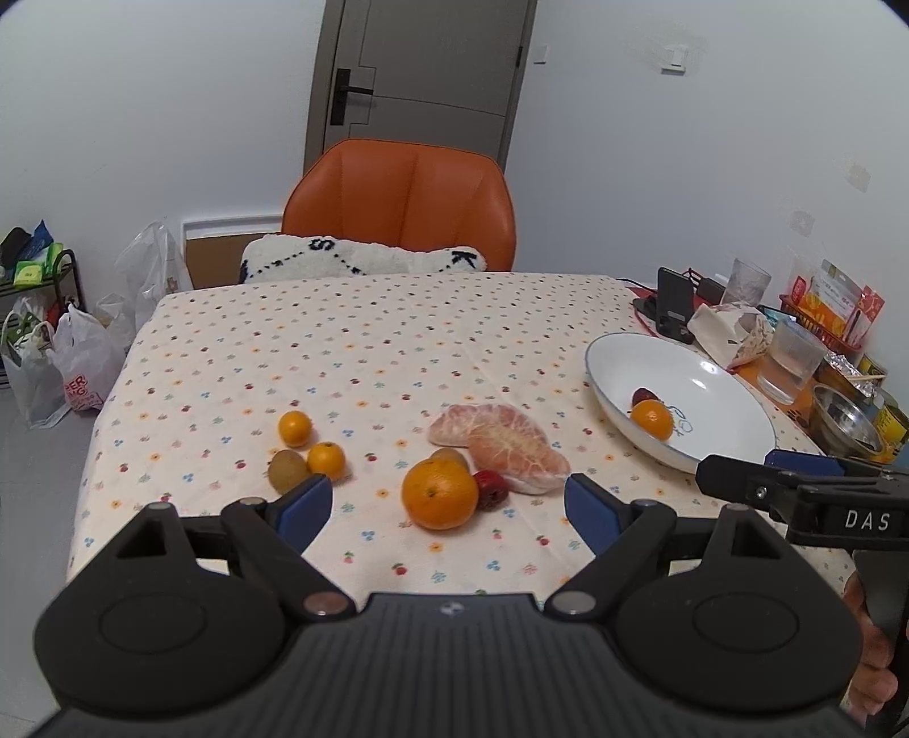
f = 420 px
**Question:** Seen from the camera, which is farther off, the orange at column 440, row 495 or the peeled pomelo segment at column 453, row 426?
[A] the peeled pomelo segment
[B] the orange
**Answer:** [A] the peeled pomelo segment

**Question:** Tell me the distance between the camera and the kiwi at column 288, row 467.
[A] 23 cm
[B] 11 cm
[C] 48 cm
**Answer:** [A] 23 cm

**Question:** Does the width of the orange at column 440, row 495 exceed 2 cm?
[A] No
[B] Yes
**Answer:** [B] Yes

